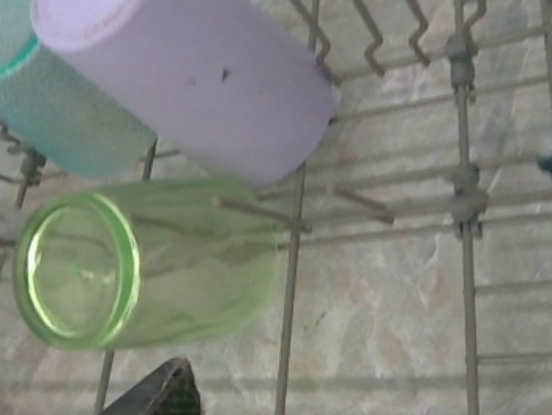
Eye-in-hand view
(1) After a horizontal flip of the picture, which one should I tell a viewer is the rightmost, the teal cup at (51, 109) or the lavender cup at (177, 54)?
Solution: the teal cup
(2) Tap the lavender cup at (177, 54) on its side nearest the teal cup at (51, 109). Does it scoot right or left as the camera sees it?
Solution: right
